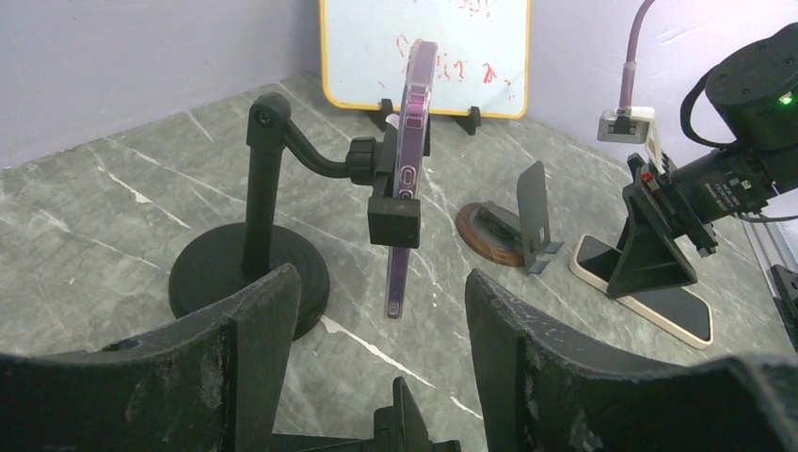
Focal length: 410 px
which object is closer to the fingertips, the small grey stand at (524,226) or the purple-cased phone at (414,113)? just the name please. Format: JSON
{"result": "purple-cased phone"}
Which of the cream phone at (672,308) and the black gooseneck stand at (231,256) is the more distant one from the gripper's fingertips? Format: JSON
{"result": "cream phone"}
